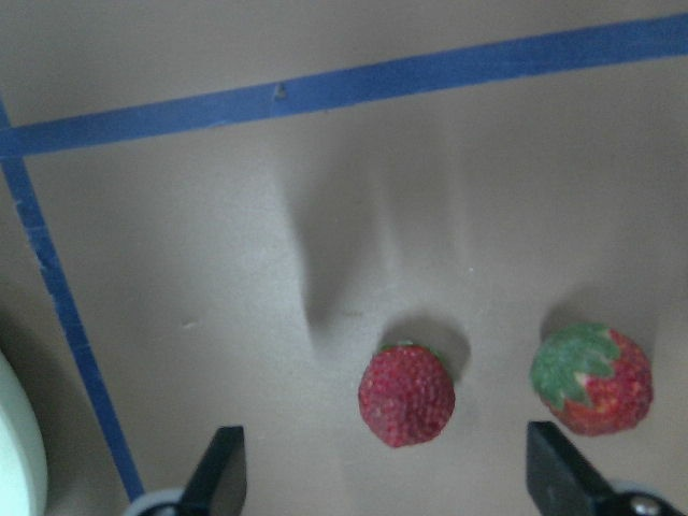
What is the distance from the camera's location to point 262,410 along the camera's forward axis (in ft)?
0.62

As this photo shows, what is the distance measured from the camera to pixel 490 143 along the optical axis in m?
0.14

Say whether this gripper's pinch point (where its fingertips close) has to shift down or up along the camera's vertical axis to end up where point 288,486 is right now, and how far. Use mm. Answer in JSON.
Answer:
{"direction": "down", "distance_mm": 34}

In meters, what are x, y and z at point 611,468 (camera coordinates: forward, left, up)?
(0.173, -0.092, -0.072)

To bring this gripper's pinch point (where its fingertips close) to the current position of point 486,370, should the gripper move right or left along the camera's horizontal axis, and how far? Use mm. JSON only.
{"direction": "right", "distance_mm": 35}

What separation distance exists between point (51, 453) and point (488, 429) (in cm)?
18.6

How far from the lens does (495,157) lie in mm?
142

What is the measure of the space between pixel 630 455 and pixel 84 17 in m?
0.22

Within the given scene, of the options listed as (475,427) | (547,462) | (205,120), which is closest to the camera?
(547,462)

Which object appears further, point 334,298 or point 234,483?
point 334,298

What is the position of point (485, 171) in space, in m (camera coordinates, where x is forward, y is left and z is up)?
(0.144, -0.040, 0.025)

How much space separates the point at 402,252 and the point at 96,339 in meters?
0.12

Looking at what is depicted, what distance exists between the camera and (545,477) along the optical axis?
13.5 cm

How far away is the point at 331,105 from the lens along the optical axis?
0.14 meters

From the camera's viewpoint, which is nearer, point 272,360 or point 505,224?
point 505,224

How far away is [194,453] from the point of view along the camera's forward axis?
0.670 ft

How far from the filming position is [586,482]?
0.372 ft

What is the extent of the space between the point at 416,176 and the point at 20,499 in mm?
213

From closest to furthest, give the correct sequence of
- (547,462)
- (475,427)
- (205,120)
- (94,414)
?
(547,462) < (205,120) < (475,427) < (94,414)

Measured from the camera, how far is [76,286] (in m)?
0.18

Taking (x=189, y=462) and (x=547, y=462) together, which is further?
(x=189, y=462)

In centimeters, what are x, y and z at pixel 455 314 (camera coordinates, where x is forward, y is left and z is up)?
(16.2, -3.6, -1.8)

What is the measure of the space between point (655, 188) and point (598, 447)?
9.0cm

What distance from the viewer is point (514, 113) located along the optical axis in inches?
5.39

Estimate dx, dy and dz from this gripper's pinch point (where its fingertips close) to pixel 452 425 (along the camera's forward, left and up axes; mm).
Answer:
(17, -26, -1)

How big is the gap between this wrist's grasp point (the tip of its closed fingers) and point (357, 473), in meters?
0.04

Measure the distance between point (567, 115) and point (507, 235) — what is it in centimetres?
3.7
